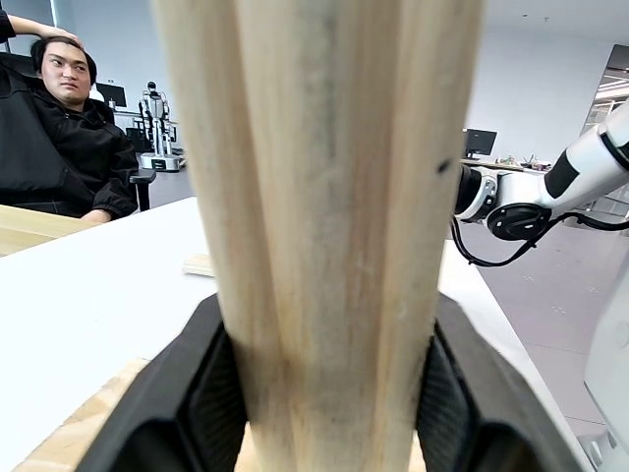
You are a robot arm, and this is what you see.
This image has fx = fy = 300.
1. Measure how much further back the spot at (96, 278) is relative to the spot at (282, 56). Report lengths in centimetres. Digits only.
36.0
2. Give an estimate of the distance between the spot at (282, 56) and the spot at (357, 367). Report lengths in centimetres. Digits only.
5.7
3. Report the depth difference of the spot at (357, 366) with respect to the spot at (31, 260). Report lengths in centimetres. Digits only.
-35.6
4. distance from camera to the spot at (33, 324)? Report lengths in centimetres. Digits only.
30.8
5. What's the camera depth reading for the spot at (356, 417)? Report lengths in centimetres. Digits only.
7.1
